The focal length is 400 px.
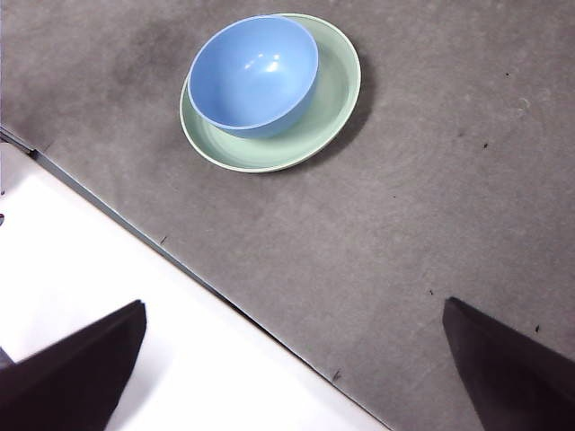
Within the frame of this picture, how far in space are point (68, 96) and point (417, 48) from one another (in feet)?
1.432

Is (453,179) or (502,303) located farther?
(453,179)

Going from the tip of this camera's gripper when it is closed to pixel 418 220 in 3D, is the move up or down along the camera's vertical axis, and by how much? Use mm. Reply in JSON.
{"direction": "up", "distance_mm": 24}

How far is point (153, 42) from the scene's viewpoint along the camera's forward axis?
0.531m

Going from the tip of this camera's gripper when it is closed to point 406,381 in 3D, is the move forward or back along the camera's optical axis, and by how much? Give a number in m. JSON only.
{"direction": "forward", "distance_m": 0.201}

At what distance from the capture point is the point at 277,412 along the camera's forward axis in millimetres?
337

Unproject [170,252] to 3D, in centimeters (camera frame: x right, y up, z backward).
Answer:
(-12.7, -3.9, -41.5)

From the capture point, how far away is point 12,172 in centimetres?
50.3

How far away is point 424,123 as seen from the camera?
0.399 meters

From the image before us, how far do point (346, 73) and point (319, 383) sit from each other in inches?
11.99

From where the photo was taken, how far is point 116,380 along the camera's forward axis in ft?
0.349

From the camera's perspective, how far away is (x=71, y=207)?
18.25 inches

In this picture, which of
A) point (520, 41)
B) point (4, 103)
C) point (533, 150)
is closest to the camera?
point (533, 150)

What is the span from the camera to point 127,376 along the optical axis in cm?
11.3

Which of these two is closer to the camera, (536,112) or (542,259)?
(542,259)

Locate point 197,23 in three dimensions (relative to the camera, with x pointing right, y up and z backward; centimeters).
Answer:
(-12.6, 24.6, -52.5)

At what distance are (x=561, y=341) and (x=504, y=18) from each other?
12.66 inches

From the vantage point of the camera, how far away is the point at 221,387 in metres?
0.354

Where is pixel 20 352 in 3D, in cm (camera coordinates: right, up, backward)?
(-27.9, -14.0, -41.1)

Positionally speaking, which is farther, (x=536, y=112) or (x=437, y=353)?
(x=536, y=112)

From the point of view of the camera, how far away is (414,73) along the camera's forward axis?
423mm

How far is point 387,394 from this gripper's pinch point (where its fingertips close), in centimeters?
24.2

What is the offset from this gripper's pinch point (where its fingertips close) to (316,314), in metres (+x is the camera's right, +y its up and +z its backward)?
(0.018, -0.060, -0.236)

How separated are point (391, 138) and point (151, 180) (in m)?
0.263

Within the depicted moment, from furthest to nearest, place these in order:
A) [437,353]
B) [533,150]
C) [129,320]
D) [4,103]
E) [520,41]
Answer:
[4,103]
[520,41]
[533,150]
[437,353]
[129,320]

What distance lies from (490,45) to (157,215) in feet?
1.272

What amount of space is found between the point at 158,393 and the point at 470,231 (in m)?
0.312
